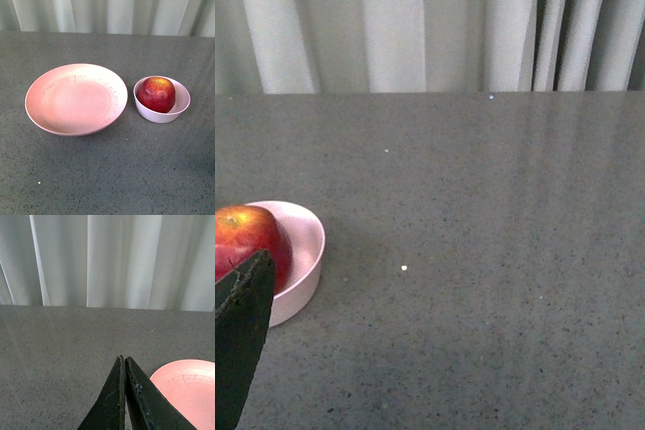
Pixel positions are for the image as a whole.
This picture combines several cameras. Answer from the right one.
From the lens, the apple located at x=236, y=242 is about 342 mm away.
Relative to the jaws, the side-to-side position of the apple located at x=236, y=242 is 151 mm to the left.
